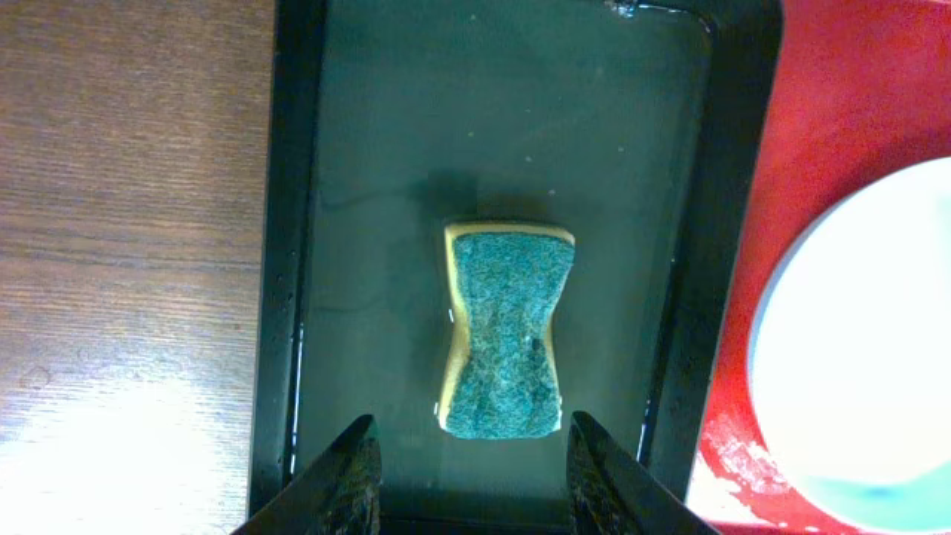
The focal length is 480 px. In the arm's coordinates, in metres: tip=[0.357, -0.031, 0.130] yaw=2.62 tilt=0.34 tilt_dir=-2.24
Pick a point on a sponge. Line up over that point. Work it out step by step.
Sponge: pixel (510, 259)
Where the gripper would land: (461, 314)
Gap right in the image ≈ 0.020 m
Gap up in the image ≈ 0.024 m
Image right, in the arm's axes = (cos(yaw), sin(yaw)) = (cos(2.62), sin(2.62)) = (-0.867, 0.498)
Image up, in the arm's axes = (-sin(yaw), cos(yaw)) = (-0.498, -0.867)
Move = gap right × image right + gap up × image up = 0.020 × (-0.867, 0.498) + 0.024 × (-0.498, -0.867) = (-0.029, -0.011) m
Goal = tip + move = (0.357, -0.031) + (-0.029, -0.011) = (0.328, -0.042) m
Length of the move = √((-0.029)² + (-0.011)²) = 0.031 m
Lined up to begin with (within 0.02 m)? 0.031 ≥ 0.02, so no
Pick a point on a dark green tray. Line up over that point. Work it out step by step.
Dark green tray: pixel (559, 112)
Where the gripper would land: (461, 314)
Gap right in the image ≈ 0.044 m
Gap up in the image ≈ 0.089 m
Image right, in the arm's axes = (cos(yaw), sin(yaw)) = (cos(2.62), sin(2.62)) = (-0.867, 0.498)
Image up, in the arm's axes = (-sin(yaw), cos(yaw)) = (-0.498, -0.867)
Move = gap right × image right + gap up × image up = 0.044 × (-0.867, 0.498) + 0.089 × (-0.498, -0.867) = (-0.082, -0.055) m
Goal = tip + move = (0.357, -0.031) + (-0.082, -0.055) = (0.275, -0.086) m
Length of the move = √((-0.082)² + (-0.055)²) = 0.099 m
Lined up to begin with (within 0.02 m)? 0.099 ≥ 0.02, so no
